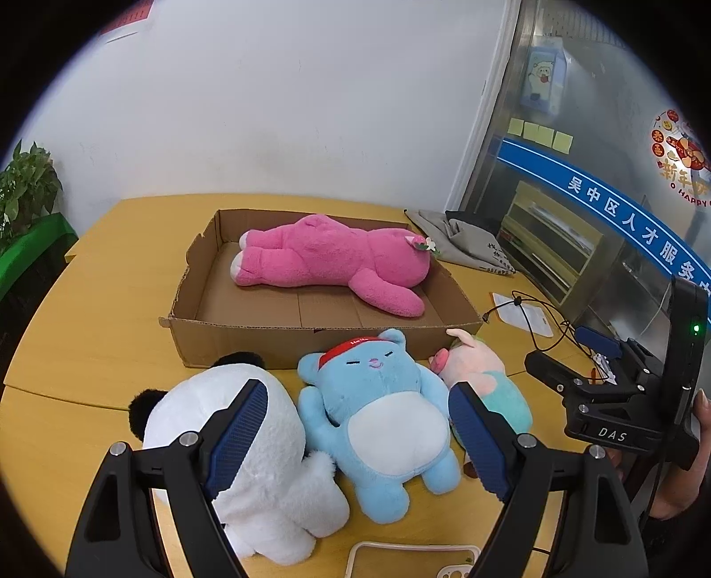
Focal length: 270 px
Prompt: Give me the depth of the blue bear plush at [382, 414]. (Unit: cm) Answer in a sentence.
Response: The estimated depth of the blue bear plush at [382, 414] from the camera is 24.0 centimetres.

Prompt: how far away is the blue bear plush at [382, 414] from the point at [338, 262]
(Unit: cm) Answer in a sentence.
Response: The point at [338, 262] and the blue bear plush at [382, 414] are 29.3 centimetres apart.

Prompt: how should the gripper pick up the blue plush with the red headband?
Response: Gently squeeze around its soft body.

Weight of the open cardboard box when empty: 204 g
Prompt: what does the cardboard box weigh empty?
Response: 204 g

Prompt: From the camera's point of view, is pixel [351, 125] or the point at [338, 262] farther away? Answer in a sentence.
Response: Of the point at [338, 262] and pixel [351, 125], the more remote from the camera is pixel [351, 125].

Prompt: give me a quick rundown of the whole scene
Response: Several plush toys are on a yellowish wood-look table, with a pink one lying in an open cardboard box and a white-and-black one, a blue one and a smaller pinkish one in front of it. Black gripper fingers reach in from the bottom, and a hand holds another black device marked DAS at the right. Behind are a white wall, a green plant on the left and a glass panel with a blue sign on the right.

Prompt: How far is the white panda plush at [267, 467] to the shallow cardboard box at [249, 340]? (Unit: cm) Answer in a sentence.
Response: Between the white panda plush at [267, 467] and the shallow cardboard box at [249, 340], the distance is 15.9 centimetres.

